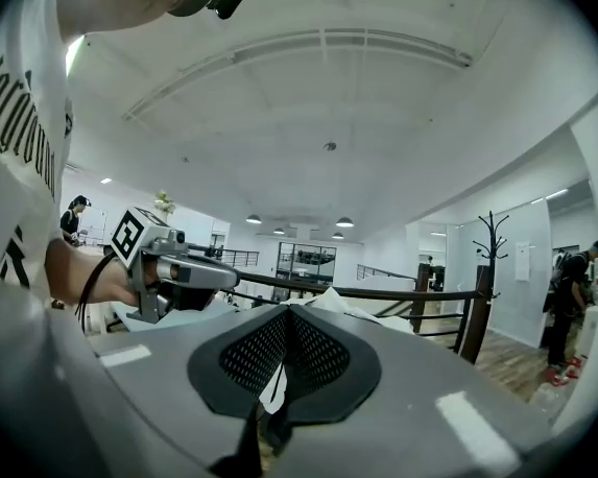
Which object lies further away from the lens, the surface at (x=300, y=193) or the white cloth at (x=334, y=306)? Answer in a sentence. The surface at (x=300, y=193) is the more distant one.
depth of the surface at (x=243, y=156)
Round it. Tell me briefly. Looks like 3.4 metres.
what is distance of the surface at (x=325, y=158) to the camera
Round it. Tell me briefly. About 3.4 metres.
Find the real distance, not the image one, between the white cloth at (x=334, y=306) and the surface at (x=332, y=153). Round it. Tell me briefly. Best guess: 3.6 metres.
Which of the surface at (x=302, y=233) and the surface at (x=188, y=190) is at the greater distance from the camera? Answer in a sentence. I think the surface at (x=302, y=233).
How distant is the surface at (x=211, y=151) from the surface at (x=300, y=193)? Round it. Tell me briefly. Best guess: 2.9 metres.
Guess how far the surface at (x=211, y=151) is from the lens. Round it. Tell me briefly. 3.2 metres or so.
